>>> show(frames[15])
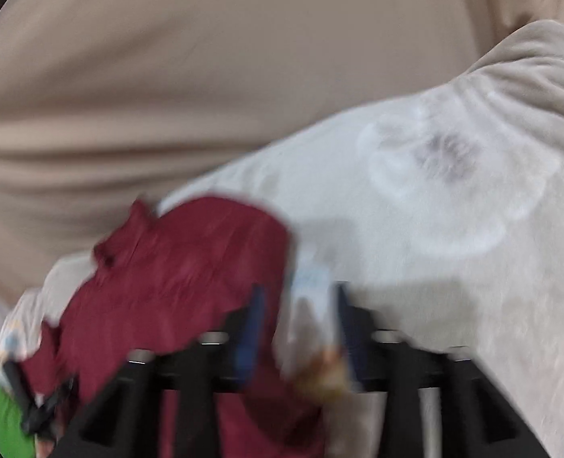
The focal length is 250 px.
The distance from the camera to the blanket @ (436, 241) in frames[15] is 0.143 m.
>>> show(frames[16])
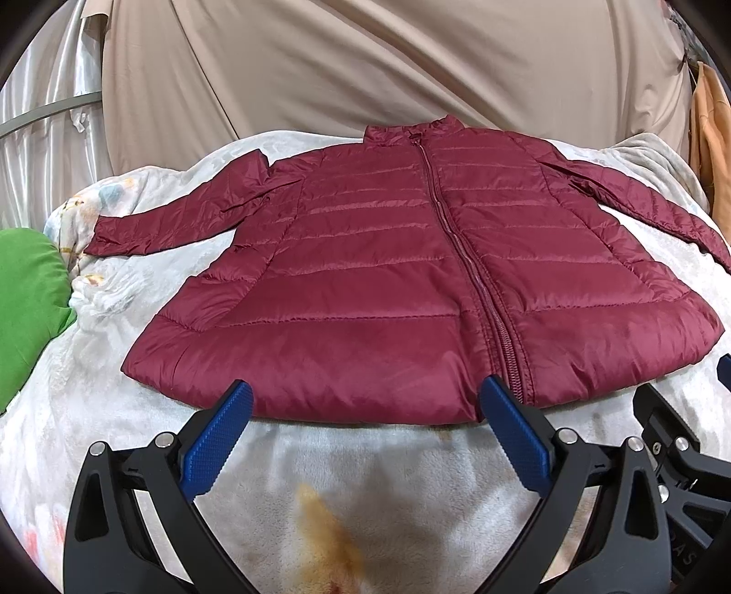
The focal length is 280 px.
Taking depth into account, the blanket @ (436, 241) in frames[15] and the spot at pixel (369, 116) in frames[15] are 0.162 m apart.
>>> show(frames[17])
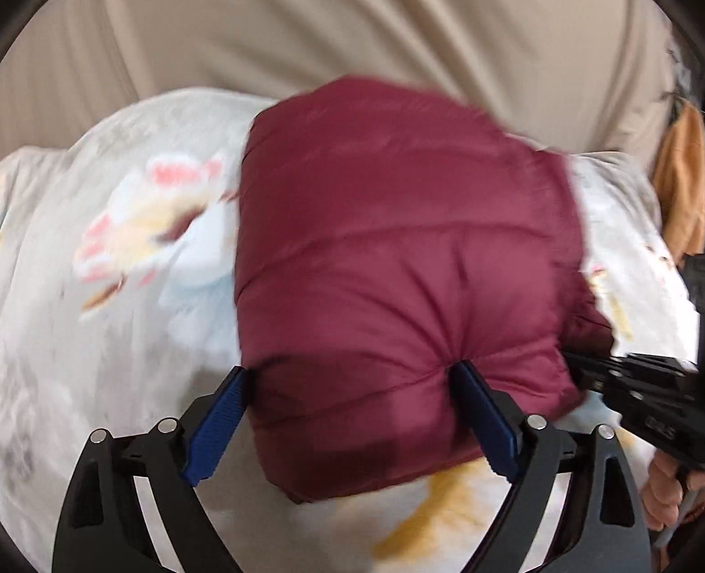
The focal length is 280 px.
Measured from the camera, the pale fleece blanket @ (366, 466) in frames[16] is 0.137 m away.
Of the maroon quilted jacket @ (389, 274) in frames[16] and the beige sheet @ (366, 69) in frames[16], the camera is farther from the beige sheet.
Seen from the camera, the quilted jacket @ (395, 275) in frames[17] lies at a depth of 0.090 m.
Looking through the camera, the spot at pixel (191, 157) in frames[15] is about 0.290 m away.
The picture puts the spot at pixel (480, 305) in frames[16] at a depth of 0.162 m.
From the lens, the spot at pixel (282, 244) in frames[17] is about 0.095 m away.
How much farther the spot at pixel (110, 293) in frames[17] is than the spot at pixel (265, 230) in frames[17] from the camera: 0.041 m.
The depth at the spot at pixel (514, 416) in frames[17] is 0.066 m.
